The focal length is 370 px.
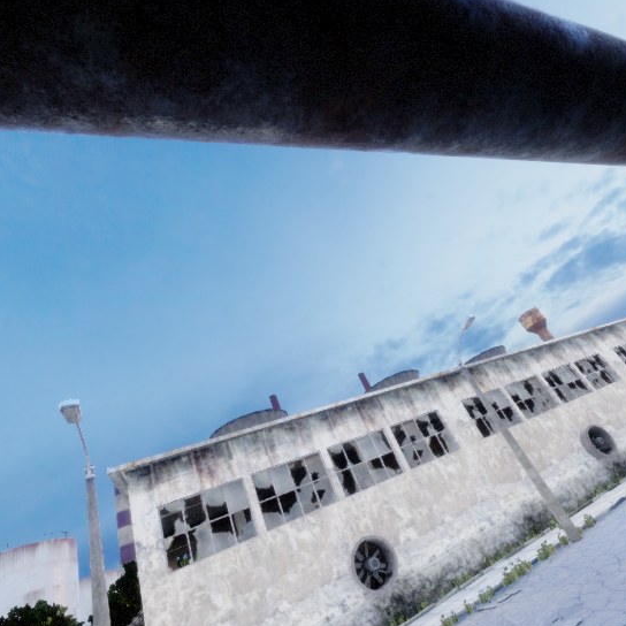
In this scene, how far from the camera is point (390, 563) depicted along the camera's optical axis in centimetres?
1622

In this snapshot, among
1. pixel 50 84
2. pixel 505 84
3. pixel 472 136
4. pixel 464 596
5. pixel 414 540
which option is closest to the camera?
pixel 50 84

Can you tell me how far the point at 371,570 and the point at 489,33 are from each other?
19.1 meters

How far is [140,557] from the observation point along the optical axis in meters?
14.6

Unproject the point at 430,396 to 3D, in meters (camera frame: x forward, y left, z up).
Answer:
(22.82, -7.54, -5.33)

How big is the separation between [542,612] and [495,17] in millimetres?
13649

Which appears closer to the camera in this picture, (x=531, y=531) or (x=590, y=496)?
(x=531, y=531)

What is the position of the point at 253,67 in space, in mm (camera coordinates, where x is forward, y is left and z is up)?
(1031, 156, 661)

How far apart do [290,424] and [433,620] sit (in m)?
10.2

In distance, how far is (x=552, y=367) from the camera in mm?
27194

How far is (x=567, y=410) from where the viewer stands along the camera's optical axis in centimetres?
2485

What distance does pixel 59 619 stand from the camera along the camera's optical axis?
101ft

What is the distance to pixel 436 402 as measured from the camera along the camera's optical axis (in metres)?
22.7

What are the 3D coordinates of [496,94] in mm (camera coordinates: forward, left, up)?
(1396, -699, 822)

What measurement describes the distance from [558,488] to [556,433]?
12.6 ft

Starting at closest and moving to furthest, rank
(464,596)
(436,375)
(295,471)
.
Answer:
(464,596) < (436,375) < (295,471)

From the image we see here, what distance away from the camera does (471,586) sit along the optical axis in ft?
50.5

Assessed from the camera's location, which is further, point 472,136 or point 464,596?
point 464,596

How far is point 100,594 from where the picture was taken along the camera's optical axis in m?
10.4

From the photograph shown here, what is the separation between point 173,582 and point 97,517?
5.20 metres

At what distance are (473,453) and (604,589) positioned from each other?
11.8 meters

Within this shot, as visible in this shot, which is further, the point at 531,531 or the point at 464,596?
the point at 531,531

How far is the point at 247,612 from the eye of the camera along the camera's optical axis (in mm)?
14198
